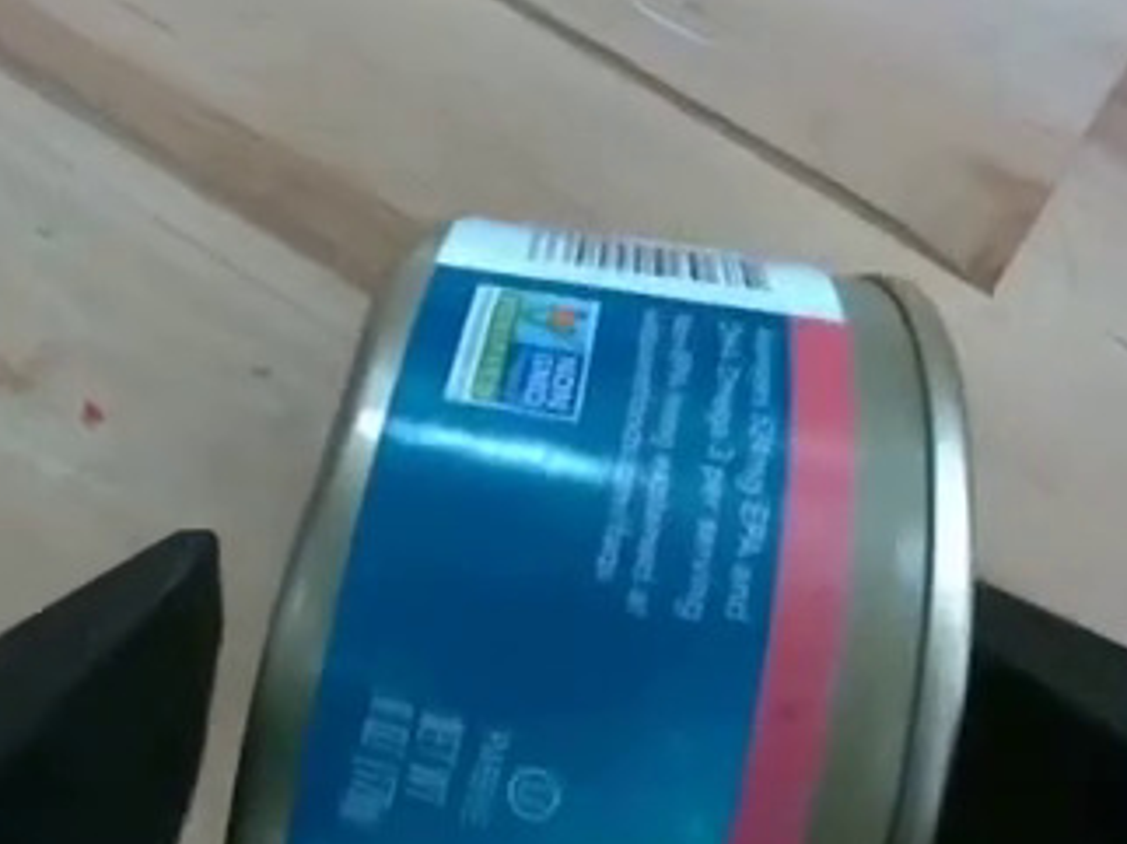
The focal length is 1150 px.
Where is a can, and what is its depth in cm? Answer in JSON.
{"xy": [610, 712], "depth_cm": 7.4}
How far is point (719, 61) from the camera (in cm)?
15.5
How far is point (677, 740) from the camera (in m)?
0.07
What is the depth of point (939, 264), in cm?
15.4
